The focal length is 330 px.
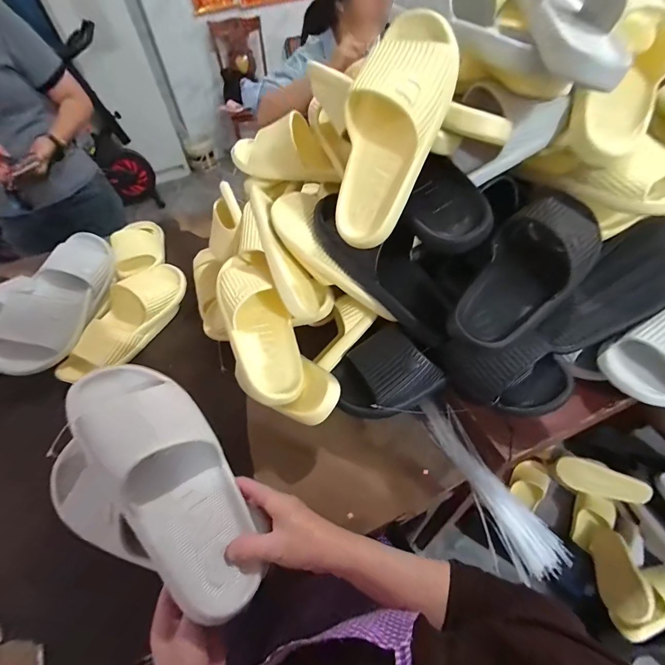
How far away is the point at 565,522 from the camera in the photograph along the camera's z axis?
1.09m

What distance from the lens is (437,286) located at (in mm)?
482

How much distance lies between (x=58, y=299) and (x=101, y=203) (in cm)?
76.0

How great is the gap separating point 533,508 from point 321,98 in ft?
4.27

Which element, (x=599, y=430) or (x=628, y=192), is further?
(x=599, y=430)

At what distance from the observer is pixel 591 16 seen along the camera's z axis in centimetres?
37.2

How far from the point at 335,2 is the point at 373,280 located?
1027 millimetres

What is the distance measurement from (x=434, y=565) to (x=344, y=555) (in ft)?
0.30

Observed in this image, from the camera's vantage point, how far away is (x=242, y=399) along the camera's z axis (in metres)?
0.58

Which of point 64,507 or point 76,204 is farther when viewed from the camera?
point 76,204

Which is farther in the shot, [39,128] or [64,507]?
[39,128]

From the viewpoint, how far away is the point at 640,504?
1.06 m

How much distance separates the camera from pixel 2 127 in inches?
38.30

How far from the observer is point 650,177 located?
414 mm

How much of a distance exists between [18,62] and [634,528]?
2.26 meters

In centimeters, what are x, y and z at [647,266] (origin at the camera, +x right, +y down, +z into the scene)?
(44.1, -9.3, 46.5)

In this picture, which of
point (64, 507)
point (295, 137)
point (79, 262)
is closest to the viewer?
point (64, 507)

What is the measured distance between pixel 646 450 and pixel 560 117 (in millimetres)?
1363

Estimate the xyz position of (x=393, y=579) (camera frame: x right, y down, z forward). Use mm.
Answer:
(59, 239, 322)

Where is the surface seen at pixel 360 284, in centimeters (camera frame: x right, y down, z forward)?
(3.9, -6.7, 46.5)

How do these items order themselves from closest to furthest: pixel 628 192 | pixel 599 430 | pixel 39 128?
pixel 628 192, pixel 39 128, pixel 599 430

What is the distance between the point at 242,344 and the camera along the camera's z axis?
47.9 centimetres

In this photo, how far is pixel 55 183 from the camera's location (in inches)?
40.80
